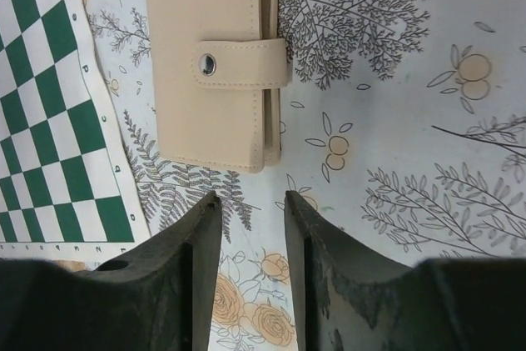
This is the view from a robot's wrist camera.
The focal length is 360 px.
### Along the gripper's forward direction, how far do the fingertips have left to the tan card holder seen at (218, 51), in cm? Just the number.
5.9

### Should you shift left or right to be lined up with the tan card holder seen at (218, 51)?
left

